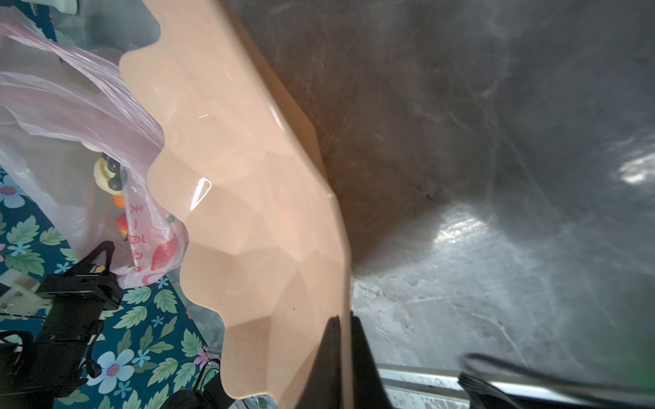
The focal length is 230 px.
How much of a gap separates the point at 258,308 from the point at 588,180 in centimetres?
21.3

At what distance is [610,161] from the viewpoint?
79 millimetres

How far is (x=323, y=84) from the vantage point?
13.4 cm

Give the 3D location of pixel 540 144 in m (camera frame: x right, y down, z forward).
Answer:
(0.076, -0.019, 0.088)

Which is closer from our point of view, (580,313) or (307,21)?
(580,313)

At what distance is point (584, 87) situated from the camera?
0.076 m

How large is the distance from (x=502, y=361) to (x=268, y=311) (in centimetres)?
15.8

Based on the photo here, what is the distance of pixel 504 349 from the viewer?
127 mm

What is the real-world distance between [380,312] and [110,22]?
423mm

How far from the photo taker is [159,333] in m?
0.667

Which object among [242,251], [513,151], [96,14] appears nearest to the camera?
[513,151]

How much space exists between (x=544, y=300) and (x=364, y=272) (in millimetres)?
101

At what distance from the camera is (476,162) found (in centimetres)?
10.3

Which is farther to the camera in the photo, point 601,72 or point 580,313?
point 580,313

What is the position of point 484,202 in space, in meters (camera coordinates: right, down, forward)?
(0.066, 0.002, 0.107)

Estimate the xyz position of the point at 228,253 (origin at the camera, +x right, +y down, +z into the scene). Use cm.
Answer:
(-10.2, 4.7, 20.5)

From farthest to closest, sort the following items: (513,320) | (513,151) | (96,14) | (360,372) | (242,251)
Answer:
(96,14) > (242,251) > (513,320) > (513,151) > (360,372)

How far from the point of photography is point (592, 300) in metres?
0.096

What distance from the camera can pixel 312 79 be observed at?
13.8cm

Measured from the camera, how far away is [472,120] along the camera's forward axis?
0.322ft

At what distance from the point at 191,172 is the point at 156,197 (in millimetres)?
42

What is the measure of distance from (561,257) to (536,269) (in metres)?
0.011

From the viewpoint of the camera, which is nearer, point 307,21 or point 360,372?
point 360,372
